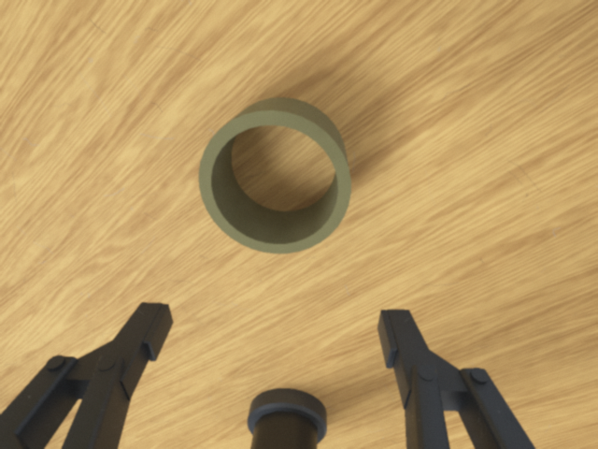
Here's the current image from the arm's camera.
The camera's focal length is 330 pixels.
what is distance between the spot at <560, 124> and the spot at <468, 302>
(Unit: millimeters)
153 millimeters
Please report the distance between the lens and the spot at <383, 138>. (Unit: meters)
0.224 meters
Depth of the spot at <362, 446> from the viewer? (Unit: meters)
0.406 meters
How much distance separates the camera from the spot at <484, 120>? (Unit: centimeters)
21.4 centimeters
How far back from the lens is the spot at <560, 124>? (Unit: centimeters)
21.2 centimeters
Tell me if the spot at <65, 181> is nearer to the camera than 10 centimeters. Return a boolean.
false
